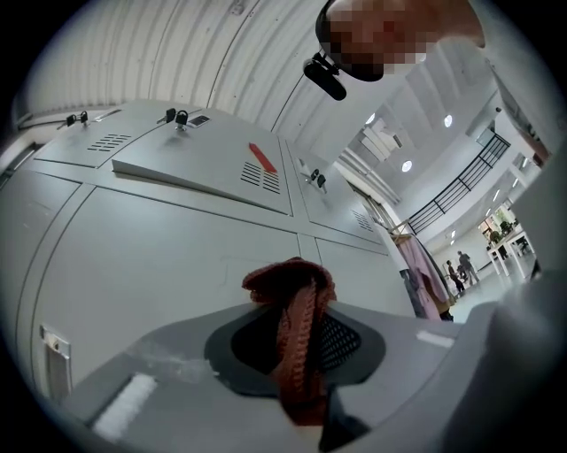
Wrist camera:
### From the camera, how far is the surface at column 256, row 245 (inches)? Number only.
4.9

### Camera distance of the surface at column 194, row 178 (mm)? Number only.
121

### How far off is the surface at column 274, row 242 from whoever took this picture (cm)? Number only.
13.8

